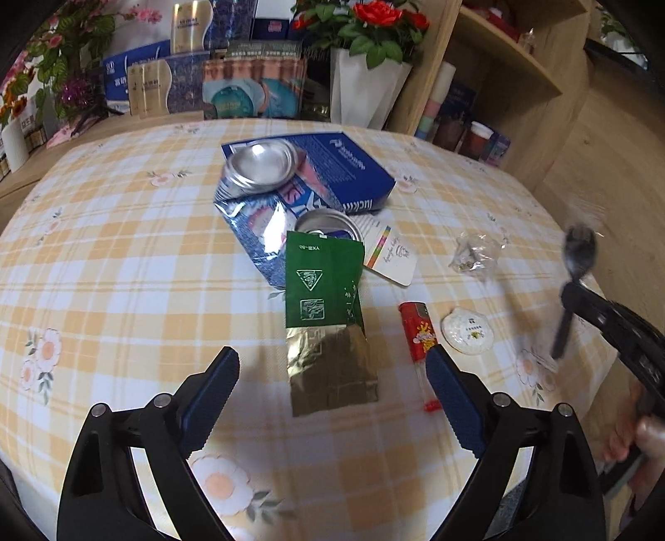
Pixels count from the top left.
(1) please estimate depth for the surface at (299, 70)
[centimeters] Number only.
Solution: 35.2
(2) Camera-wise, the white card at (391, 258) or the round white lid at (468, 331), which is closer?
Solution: round white lid
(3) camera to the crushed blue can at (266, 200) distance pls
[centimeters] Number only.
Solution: 17.5
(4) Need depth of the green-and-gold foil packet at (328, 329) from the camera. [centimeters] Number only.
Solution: 13.7
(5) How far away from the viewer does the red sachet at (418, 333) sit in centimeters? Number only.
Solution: 17.1
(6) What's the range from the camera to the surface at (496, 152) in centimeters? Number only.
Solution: 60.7
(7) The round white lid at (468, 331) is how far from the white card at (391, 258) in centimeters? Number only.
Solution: 8.7
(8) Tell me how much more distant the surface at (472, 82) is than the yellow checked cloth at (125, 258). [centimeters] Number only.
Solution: 43.7
